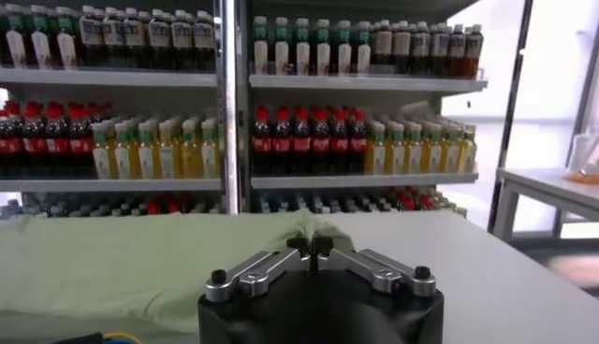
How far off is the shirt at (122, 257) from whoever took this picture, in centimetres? Approximately 44.0 cm.
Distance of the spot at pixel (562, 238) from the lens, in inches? Approximately 84.1 in.
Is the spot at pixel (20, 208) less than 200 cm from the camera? Yes.
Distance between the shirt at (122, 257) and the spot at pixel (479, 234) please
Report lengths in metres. Approximately 0.579 m.
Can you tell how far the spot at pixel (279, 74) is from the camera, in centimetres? Approximately 109.0 cm.
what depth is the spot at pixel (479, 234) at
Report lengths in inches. Approximately 21.4 in.
